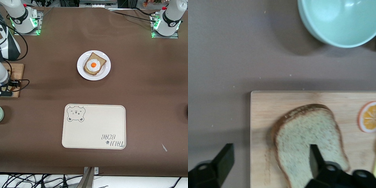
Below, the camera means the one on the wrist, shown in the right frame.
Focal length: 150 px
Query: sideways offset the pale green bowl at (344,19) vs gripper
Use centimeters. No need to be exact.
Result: right 10
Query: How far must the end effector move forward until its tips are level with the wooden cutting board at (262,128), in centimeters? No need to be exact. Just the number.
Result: 6
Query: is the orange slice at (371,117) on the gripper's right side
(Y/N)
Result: Y
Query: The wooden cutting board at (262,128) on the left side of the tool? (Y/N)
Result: Y
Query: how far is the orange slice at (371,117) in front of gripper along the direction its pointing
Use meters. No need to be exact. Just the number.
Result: 0.10
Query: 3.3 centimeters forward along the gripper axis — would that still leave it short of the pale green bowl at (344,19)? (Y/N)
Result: Y
